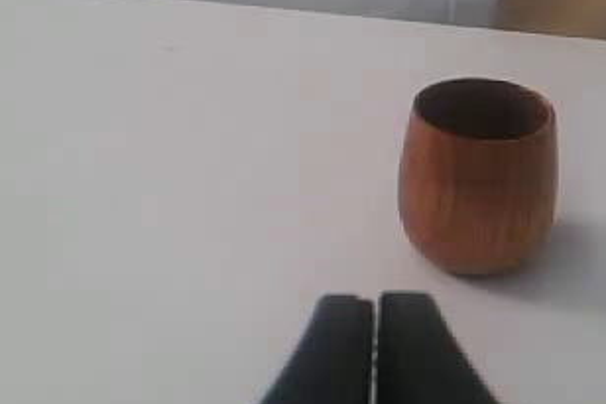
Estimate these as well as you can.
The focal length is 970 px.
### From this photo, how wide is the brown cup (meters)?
About 0.07 m.

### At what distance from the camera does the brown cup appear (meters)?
About 0.42 m.

